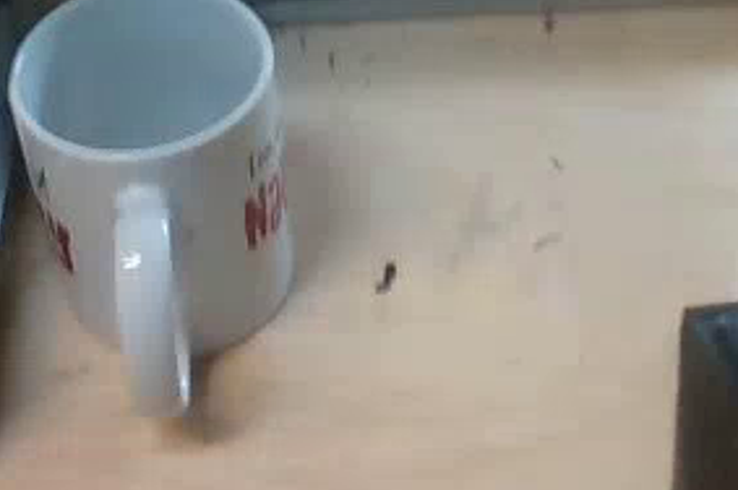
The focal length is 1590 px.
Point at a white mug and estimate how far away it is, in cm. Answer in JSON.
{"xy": [147, 84], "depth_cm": 52.3}
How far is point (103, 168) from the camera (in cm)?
45.6
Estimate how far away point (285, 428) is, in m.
0.492
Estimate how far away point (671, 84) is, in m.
0.583
